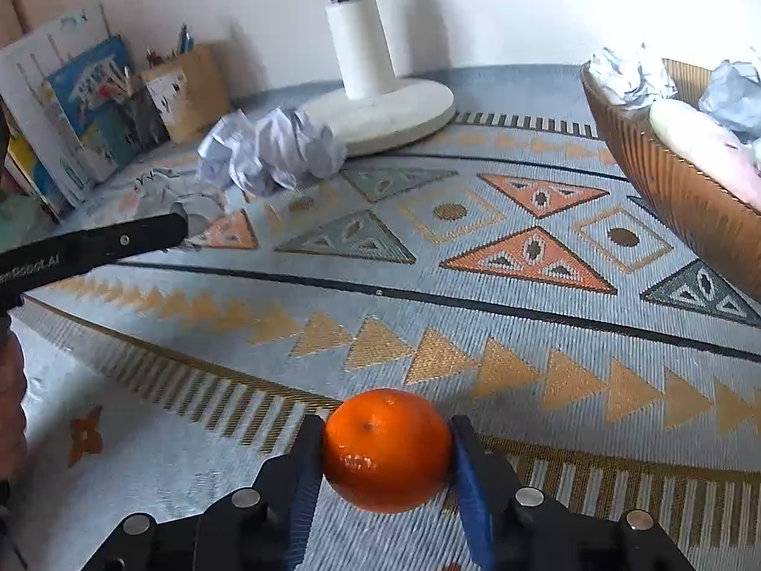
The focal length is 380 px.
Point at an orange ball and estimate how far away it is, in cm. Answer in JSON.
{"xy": [385, 441], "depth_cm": 9.5}
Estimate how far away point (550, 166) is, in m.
0.218
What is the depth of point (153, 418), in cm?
15.9
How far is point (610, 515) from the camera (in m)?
0.099
